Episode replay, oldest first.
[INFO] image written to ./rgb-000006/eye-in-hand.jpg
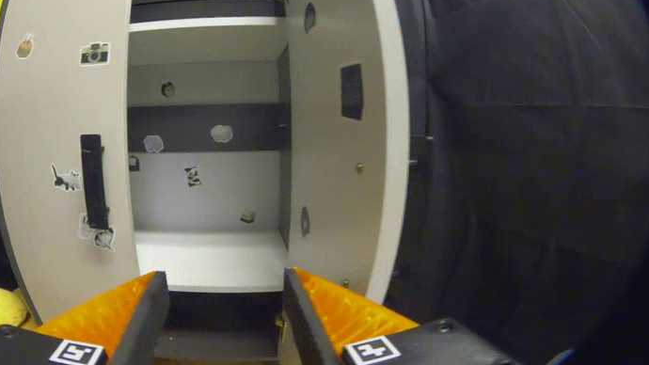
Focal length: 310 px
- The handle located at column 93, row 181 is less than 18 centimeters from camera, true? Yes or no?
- no
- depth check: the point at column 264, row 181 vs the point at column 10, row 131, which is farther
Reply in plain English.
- Of the point at column 264, row 181 and the point at column 10, row 131, the one sitting further away is the point at column 264, row 181.
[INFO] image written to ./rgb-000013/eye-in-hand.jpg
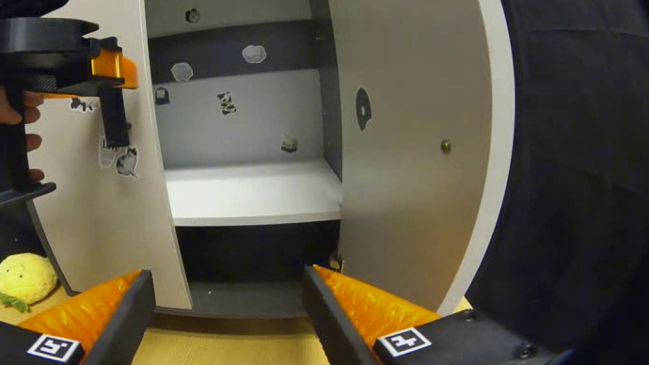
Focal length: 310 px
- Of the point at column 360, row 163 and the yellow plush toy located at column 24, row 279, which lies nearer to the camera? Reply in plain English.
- Measured from the camera, the closer of the point at column 360, row 163 and the yellow plush toy located at column 24, row 279 is the point at column 360, row 163.
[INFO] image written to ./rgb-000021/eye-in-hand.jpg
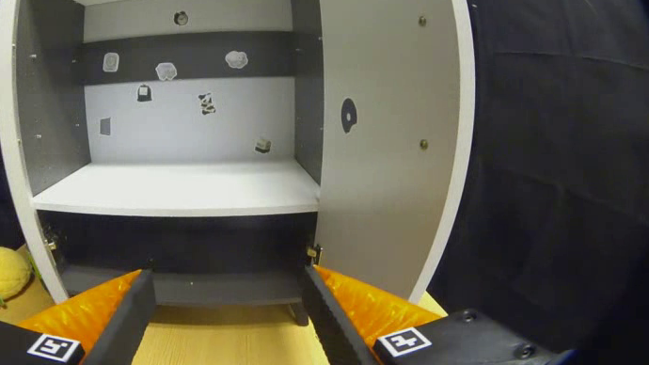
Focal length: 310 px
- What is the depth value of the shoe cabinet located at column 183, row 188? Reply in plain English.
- The shoe cabinet located at column 183, row 188 lies at roughly 41.3 centimeters from the camera.
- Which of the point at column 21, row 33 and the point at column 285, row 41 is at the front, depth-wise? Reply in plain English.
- From the camera's viewpoint, the closer of the point at column 21, row 33 and the point at column 285, row 41 is the point at column 21, row 33.
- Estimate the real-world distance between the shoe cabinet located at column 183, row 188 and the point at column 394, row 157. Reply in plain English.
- Taking depth into account, the shoe cabinet located at column 183, row 188 and the point at column 394, row 157 are 32.2 centimeters apart.
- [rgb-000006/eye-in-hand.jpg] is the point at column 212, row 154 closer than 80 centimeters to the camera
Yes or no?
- yes
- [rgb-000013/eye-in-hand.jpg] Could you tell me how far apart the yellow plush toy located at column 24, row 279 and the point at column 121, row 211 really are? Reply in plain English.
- In the real scene, the yellow plush toy located at column 24, row 279 and the point at column 121, row 211 are separated by 36.3 centimeters, point to point.
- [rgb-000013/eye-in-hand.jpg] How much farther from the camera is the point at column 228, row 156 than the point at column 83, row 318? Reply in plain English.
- Along the optical axis, the point at column 228, row 156 lies beyond the point at column 83, row 318 by 46.2 centimeters.
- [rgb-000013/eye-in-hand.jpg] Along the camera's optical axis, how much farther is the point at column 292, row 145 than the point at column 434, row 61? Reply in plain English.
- The range offset of the point at column 292, row 145 beyond the point at column 434, row 61 is 42.4 centimeters.
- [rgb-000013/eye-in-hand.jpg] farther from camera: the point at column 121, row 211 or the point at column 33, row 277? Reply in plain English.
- Of the point at column 121, row 211 and the point at column 33, row 277, the more distant from the viewpoint is the point at column 33, row 277.
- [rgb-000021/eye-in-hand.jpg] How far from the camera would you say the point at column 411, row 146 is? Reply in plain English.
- The point at column 411, row 146 appears at a camera distance of 20.6 centimeters.
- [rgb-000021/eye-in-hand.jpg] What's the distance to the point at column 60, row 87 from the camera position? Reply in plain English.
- The camera sees the point at column 60, row 87 at a depth of 33.3 centimeters.
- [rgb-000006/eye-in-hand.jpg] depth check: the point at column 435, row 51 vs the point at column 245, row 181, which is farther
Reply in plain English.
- Between the point at column 245, row 181 and the point at column 435, row 51, the one that lies farther from the camera is the point at column 435, row 51.
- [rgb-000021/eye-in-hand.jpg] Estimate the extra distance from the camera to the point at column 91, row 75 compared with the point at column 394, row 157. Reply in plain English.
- Relative to the point at column 394, row 157, the point at column 91, row 75 is further back by 18.6 centimeters.
